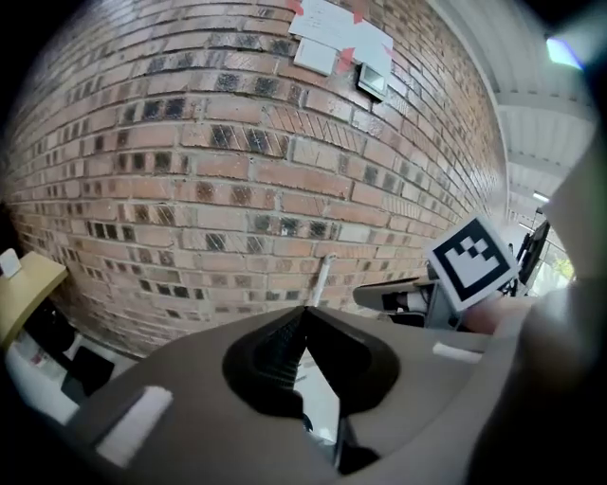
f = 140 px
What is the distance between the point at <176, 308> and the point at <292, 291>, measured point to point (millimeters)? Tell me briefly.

Roughly 408 mm.

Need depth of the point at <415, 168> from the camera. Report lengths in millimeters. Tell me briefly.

It's about 390 mm away.

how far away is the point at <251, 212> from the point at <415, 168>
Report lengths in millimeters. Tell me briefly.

Estimated: 547 mm.

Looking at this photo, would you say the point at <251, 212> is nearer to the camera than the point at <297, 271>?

yes

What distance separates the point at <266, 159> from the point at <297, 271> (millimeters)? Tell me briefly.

Around 314 mm.

